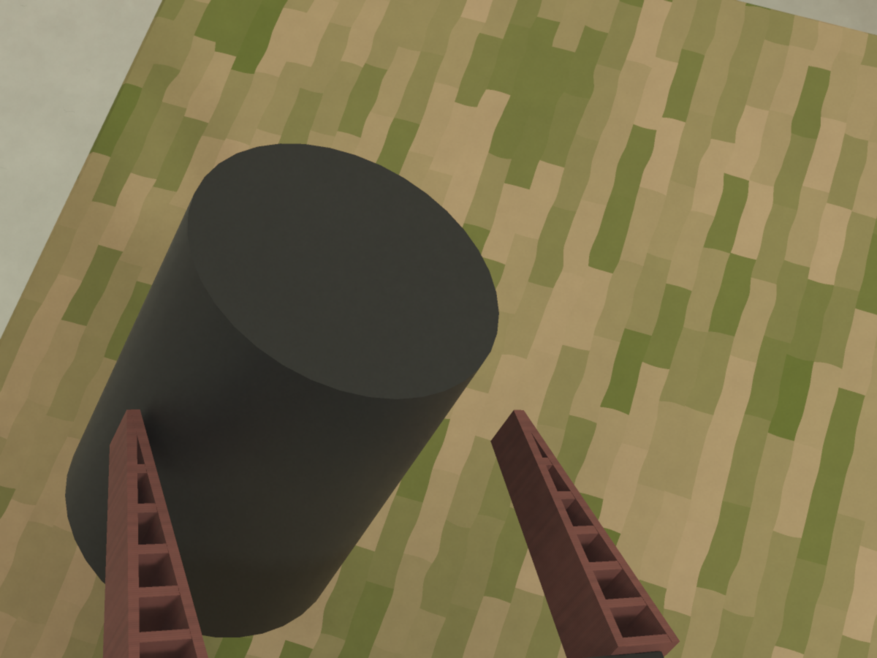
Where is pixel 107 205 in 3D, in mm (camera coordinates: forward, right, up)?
(573, -114, 42)

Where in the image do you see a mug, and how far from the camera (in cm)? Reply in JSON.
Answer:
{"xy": [288, 373], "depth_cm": 35.7}

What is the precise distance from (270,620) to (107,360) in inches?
5.87

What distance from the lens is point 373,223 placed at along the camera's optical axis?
1.304 ft

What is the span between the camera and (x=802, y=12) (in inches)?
55.84

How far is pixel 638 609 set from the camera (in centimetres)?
41.5

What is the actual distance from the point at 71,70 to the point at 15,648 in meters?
0.96

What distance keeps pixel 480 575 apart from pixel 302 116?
179mm

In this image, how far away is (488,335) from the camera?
389 mm

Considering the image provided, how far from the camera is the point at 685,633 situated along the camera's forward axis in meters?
0.51

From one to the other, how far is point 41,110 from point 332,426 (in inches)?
42.62

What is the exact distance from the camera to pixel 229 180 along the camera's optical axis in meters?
0.39

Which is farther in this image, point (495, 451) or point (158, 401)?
point (495, 451)

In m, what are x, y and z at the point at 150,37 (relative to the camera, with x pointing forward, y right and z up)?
(0.603, -0.104, 0.106)

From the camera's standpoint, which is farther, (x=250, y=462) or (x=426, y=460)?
(x=426, y=460)

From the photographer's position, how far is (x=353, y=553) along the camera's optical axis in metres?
0.52

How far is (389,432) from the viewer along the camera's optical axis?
1.228 feet
